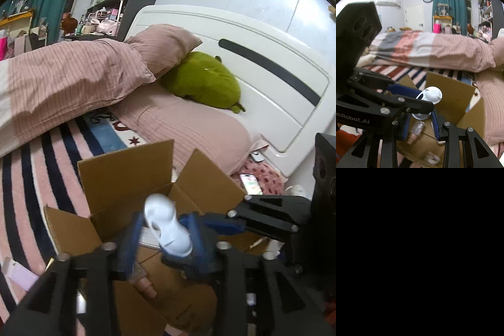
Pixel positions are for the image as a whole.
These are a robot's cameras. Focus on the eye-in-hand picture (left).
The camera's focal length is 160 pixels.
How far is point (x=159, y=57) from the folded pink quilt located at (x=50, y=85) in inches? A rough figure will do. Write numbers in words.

Fourteen inches

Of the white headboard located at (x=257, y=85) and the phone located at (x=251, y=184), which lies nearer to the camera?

The phone

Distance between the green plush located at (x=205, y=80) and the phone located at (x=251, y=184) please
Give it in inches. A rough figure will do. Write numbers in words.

Sixteen inches

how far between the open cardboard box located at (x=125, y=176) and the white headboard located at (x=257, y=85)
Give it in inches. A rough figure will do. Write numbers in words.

Twenty-six inches

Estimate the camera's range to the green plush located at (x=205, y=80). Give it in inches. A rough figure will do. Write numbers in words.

Twenty inches

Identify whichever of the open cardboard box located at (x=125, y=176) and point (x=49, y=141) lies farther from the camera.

Point (x=49, y=141)

